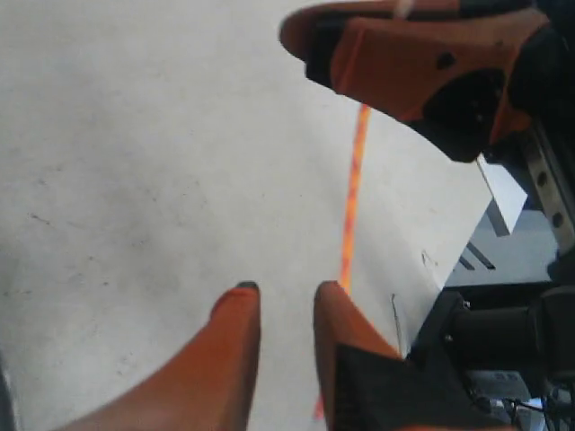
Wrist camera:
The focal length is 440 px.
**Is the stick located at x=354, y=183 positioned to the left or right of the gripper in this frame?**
Right.

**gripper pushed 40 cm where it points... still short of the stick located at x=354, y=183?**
No.

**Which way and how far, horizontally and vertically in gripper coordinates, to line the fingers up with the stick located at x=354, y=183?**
6.6 cm right, 7.2 cm down.

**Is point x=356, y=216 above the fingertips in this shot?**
Yes.

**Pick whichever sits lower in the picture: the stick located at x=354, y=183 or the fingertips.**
The fingertips.

